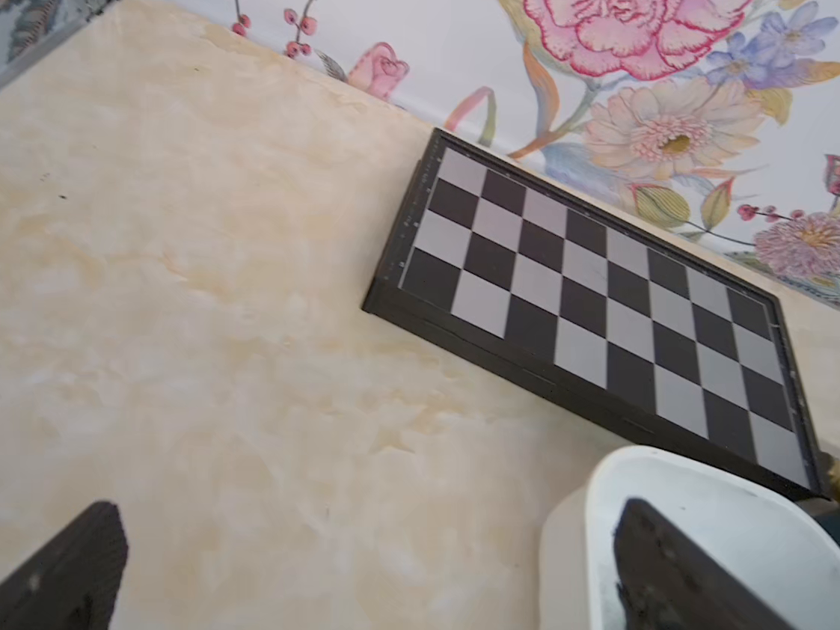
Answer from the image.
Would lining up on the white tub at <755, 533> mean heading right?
yes

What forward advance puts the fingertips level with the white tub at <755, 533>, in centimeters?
Estimated 11.7 centimeters.

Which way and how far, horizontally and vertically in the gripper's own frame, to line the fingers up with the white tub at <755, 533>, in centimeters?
Shift 21.0 centimeters right and 16.8 centimeters down.

